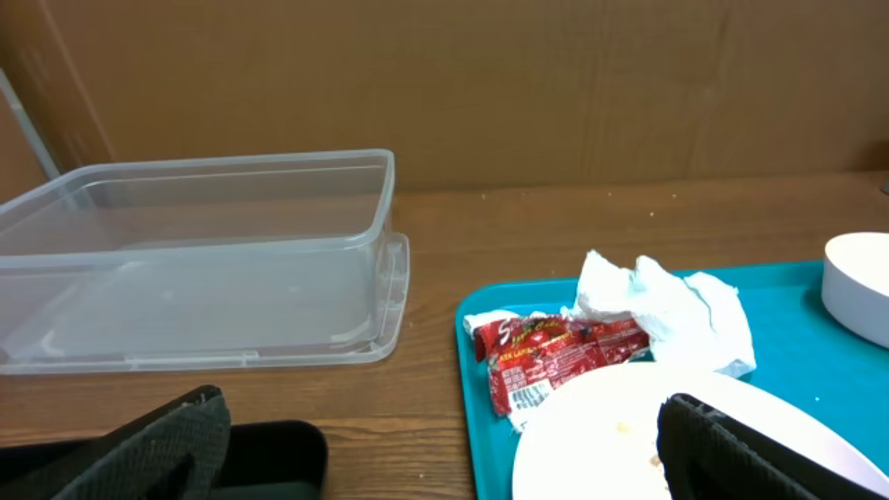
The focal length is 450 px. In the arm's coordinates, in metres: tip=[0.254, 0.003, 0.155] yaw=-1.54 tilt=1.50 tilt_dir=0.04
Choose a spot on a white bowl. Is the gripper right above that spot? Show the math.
White bowl: pixel (856, 250)
Spot straight below the gripper: below the image
Gap right in the image ≈ 0.337 m
Gap up in the image ≈ 0.260 m
Image right, in the arm's axes = (cos(yaw), sin(yaw)) = (cos(-1.54), sin(-1.54)) = (0.031, -1.000)
Image up, in the arm's axes = (-sin(yaw), cos(yaw)) = (1.000, 0.031)
Move = gap right * image right + gap up * image up = 0.337 * (0.031, -1.000) + 0.260 * (1.000, 0.031) = (0.270, -0.329) m
Target = tip + move = (0.254, 0.003) + (0.270, -0.329) = (0.524, -0.326) m
Distance to move = sqrt(0.270^2 + (-0.329)^2) = 0.426 m
Lined up (within 0.02 m)? 0.426 >= 0.02, so no
